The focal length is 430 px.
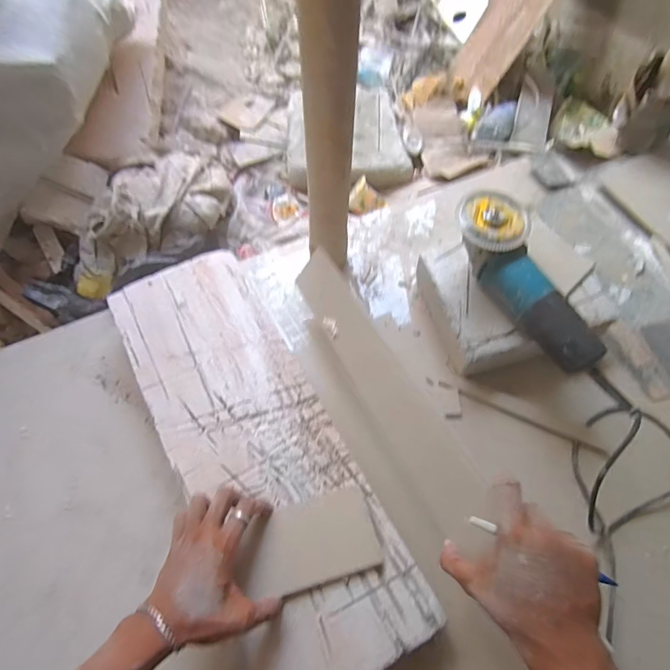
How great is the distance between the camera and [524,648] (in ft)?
1.079

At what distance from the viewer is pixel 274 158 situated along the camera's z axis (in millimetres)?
917

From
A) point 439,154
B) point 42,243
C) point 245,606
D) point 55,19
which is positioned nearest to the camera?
point 245,606

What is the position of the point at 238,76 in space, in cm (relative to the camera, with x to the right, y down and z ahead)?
(-21.8, -58.4, 102.1)

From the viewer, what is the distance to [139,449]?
612mm

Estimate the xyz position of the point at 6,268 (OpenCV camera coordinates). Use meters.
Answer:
(-0.570, -0.112, 0.765)

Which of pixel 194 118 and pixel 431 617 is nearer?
pixel 431 617

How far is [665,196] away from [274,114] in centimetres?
76.9

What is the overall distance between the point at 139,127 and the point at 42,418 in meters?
0.543

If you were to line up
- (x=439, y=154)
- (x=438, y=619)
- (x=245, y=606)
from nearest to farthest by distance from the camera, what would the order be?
(x=245, y=606)
(x=438, y=619)
(x=439, y=154)

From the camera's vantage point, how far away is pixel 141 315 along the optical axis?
634mm

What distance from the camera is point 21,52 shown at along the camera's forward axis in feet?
2.165

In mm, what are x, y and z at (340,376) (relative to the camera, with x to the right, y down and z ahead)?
(8, 59, 584)

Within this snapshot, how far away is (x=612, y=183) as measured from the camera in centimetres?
75.6

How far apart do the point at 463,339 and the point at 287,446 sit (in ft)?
0.915

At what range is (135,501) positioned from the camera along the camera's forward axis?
57.8 cm

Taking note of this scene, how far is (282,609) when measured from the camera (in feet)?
1.450

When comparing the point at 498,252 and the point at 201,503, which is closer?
the point at 201,503

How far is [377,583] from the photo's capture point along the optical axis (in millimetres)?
454

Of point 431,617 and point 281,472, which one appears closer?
point 431,617

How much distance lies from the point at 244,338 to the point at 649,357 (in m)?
0.595

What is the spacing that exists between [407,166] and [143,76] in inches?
20.63

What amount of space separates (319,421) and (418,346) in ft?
0.695
